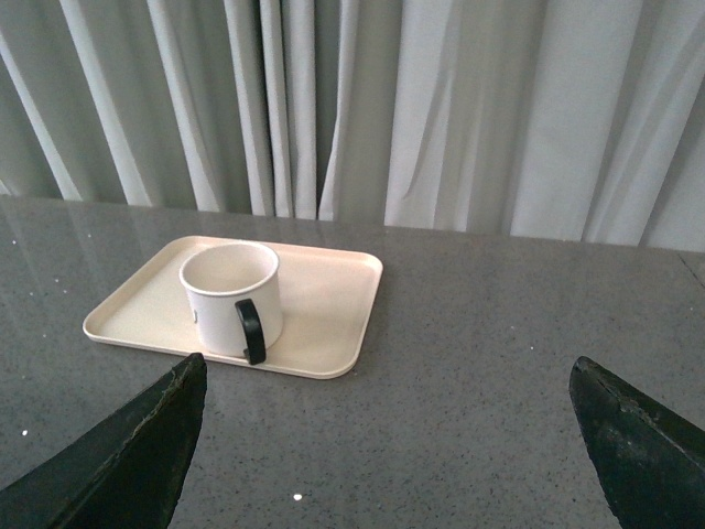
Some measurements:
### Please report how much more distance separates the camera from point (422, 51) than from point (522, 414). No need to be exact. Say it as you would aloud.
thirteen centimetres

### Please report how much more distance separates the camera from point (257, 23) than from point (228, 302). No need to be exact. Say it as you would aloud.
seventeen centimetres

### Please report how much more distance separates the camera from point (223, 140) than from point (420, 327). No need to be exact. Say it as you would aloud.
twenty-one centimetres

